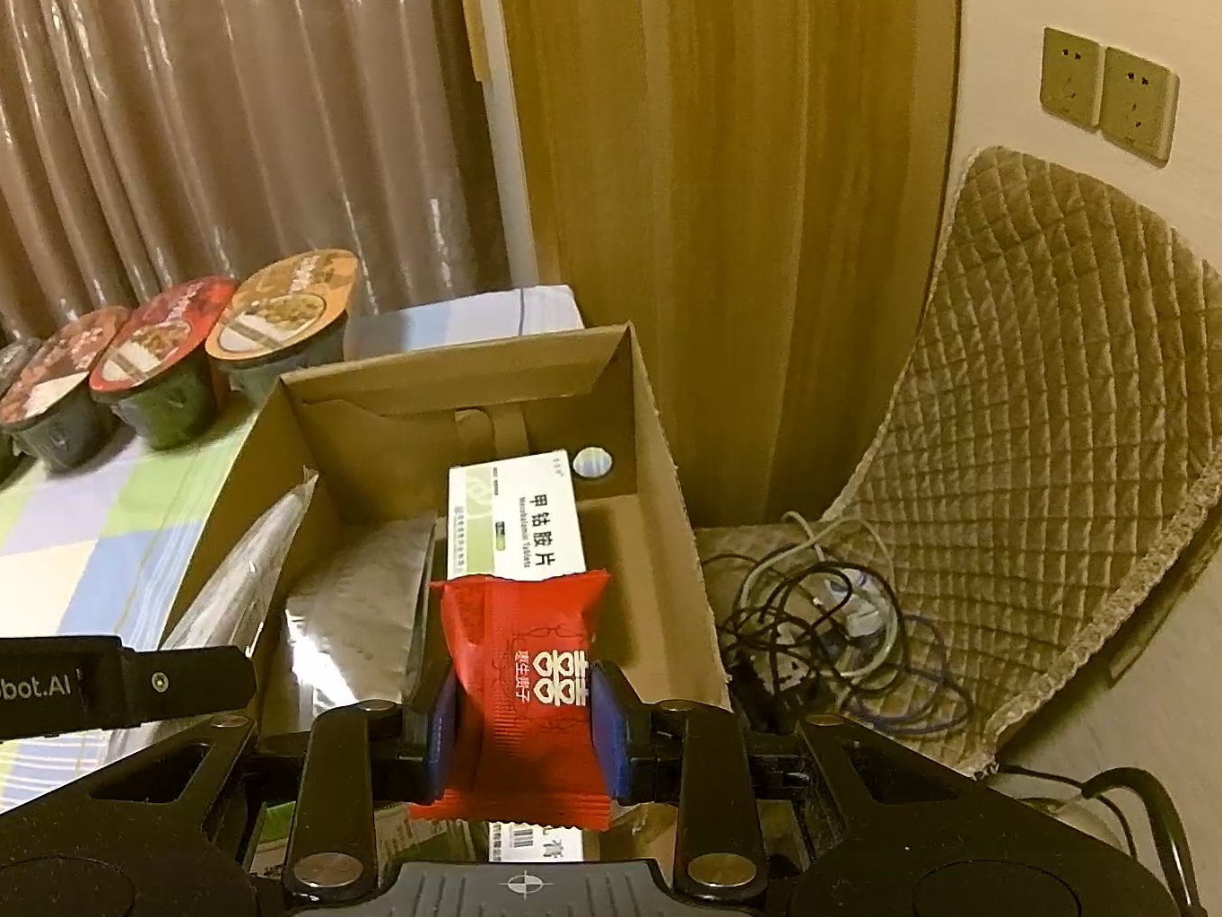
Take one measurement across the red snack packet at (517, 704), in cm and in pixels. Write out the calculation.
True size ≈ 5.3 cm
Opposite edges: (510, 821), (526, 582)
Size in the image = √((526 − 510)² + (821 − 582)²) = 240 px
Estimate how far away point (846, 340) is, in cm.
76.5
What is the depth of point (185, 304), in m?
0.587
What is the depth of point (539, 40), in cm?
50.2
